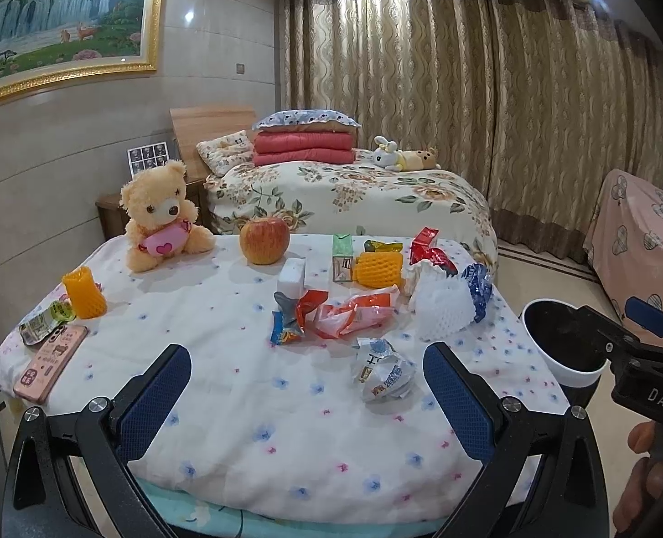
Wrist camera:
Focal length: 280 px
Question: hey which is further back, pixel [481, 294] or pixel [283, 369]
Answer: pixel [481, 294]

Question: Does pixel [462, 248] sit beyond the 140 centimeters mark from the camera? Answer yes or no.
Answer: No

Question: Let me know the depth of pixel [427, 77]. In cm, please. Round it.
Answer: 167

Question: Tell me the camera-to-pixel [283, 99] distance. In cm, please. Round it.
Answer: 222

